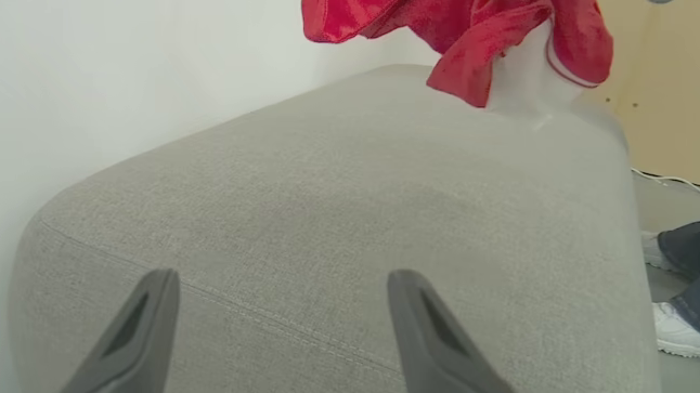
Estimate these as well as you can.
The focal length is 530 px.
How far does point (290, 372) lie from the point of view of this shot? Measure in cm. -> 32.7 centimeters
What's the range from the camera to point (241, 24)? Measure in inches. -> 27.8 inches
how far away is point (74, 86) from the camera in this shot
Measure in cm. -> 50.0 centimeters
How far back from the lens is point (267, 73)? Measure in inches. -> 31.5 inches
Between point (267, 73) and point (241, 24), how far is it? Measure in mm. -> 105 millimeters
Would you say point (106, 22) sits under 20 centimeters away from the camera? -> No
